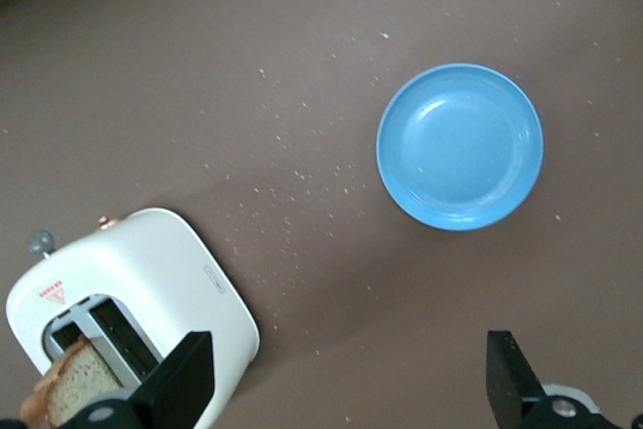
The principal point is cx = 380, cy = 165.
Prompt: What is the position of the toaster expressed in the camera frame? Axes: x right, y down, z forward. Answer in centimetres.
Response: (-22.5, 11.0, 42.2)

